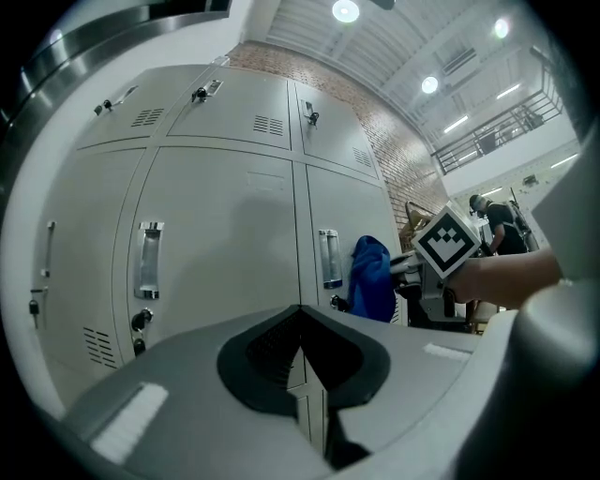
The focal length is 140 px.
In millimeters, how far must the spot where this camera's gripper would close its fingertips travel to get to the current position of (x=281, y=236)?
135

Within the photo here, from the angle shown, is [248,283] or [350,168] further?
[350,168]

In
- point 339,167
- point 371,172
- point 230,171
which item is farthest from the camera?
point 371,172

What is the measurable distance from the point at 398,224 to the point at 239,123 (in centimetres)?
181.6

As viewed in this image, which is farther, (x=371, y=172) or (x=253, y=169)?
(x=371, y=172)

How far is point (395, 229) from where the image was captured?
37.0 centimetres

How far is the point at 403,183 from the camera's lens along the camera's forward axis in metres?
1.830

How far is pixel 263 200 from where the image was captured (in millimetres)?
228

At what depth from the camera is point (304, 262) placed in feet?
0.760

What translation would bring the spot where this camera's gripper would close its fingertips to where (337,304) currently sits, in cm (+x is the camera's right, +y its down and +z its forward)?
(5.6, 6.3, 12.4)

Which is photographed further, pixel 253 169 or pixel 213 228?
pixel 253 169

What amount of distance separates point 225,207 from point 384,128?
11.191 ft

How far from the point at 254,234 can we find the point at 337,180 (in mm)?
230

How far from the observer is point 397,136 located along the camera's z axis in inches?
90.81

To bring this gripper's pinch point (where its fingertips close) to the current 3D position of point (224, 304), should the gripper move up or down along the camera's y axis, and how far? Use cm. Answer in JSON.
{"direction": "down", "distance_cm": 3.6}

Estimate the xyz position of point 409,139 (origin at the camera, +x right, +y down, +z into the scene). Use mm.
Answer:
(2724, -2510, 2600)

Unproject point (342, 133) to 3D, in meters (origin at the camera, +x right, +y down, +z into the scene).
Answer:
(0.135, -0.341, 0.387)

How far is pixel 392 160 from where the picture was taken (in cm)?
186.9

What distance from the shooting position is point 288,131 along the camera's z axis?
29.1cm

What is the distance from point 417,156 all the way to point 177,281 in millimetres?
4288

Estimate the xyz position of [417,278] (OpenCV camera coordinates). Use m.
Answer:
(0.166, 0.057, 0.164)

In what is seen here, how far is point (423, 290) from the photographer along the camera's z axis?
0.493 feet

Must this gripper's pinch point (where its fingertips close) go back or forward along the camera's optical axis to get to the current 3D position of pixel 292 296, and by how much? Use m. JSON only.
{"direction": "forward", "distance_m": 0.100}

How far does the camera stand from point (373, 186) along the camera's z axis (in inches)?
14.68

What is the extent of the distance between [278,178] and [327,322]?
24.4cm

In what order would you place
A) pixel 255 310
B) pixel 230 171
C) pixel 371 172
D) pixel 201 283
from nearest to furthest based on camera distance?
pixel 201 283
pixel 255 310
pixel 230 171
pixel 371 172

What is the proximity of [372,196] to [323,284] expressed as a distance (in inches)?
10.97
